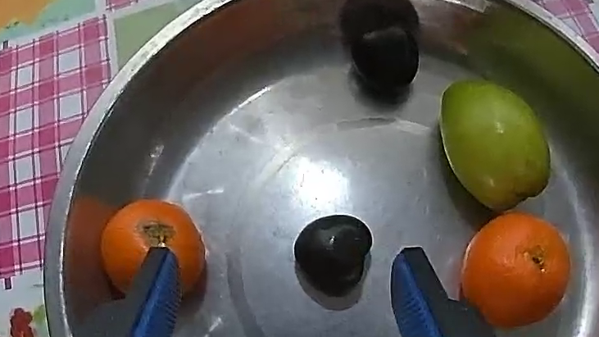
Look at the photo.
Question: If this photo were cut into a left photo and a right photo, which one, right or left, would the green fruit at pixel (496, 146) mostly fit into?
Answer: right

Question: If the image were flipped left-to-right, on which side of the green fruit at pixel (496, 146) would the small dark fruit at pixel (332, 249) be, right or left?
Answer: right

